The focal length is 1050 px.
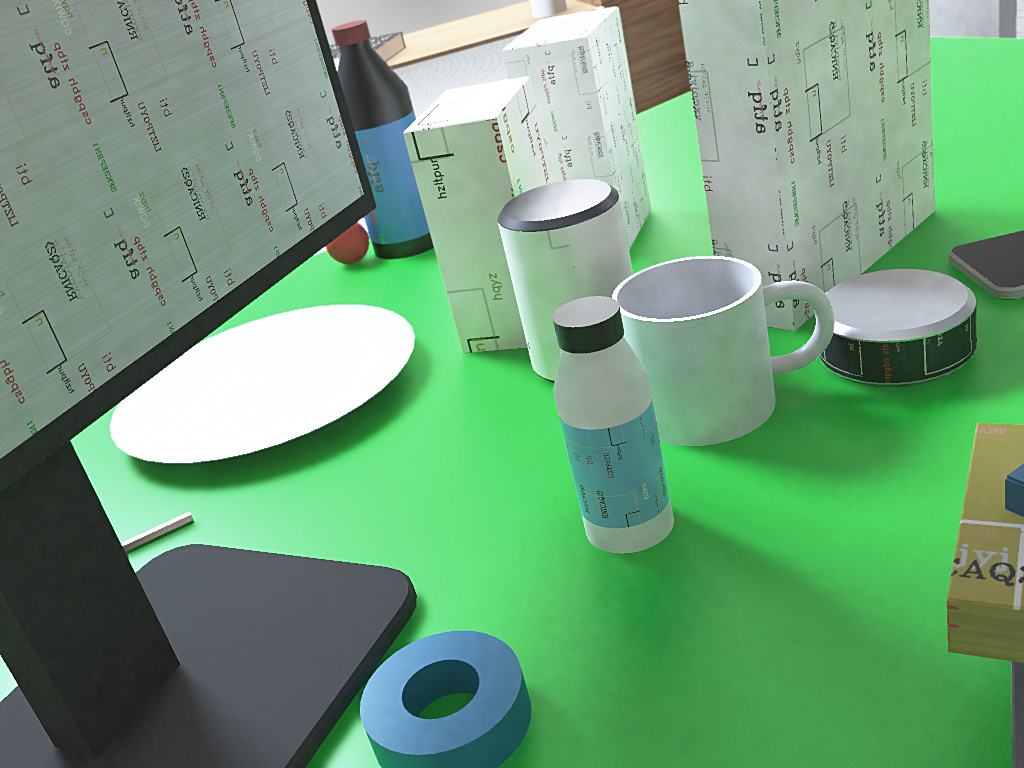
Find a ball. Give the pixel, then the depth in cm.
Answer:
(350, 245), 91.5 cm

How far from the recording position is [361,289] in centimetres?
87.9

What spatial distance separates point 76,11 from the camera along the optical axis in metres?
0.411

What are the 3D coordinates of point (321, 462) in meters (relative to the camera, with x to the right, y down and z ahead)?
(-0.116, 0.048, 0.638)

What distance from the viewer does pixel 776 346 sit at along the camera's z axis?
0.640 meters

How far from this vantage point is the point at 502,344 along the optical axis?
71.6 centimetres

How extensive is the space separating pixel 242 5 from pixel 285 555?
0.889ft

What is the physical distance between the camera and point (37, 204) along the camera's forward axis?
1.304ft

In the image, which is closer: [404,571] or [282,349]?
[404,571]

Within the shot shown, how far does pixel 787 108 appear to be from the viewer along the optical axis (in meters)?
0.597

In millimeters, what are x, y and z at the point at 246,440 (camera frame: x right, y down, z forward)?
(-167, 36, 661)

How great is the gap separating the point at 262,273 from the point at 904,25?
446 mm

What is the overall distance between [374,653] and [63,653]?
127 mm

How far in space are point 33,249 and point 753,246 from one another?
410 millimetres

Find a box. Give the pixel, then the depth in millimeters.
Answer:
[586,104], 766 millimeters

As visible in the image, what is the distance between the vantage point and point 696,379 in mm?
544

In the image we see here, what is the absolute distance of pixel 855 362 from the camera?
1.878ft

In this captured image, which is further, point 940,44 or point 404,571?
point 940,44
